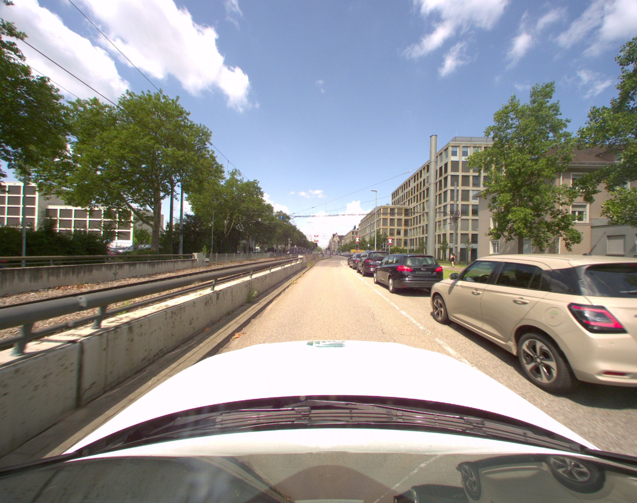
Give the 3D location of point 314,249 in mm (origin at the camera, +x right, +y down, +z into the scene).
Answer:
(-1795, -192, 51635)

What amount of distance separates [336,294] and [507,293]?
562 cm

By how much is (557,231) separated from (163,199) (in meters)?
39.5

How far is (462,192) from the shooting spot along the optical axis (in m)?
60.9

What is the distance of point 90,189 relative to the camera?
22.1 m

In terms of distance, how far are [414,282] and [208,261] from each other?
63.0 feet

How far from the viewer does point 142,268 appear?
47.1ft

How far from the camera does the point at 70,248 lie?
787 inches

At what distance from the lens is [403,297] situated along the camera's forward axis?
782cm

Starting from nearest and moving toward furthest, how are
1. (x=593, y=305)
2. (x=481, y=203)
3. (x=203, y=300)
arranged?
(x=593, y=305) < (x=203, y=300) < (x=481, y=203)

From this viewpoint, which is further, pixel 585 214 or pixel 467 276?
pixel 585 214

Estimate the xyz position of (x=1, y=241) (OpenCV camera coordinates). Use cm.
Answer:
(-2102, -55, 1557)

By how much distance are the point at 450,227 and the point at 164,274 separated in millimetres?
62561

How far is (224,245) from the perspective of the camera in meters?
50.4

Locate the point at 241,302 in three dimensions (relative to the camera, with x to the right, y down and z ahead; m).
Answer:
(-2.08, 1.32, 6.06)

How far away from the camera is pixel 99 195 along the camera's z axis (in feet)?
74.7

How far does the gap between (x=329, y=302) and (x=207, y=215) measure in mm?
44638

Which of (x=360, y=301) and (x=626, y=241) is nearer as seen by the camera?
(x=360, y=301)

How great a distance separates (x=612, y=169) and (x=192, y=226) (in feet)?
144

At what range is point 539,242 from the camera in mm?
19836

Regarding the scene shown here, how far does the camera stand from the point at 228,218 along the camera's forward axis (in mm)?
50698

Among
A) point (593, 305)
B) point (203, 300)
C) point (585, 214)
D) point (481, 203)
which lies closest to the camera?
point (593, 305)

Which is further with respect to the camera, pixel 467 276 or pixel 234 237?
pixel 234 237
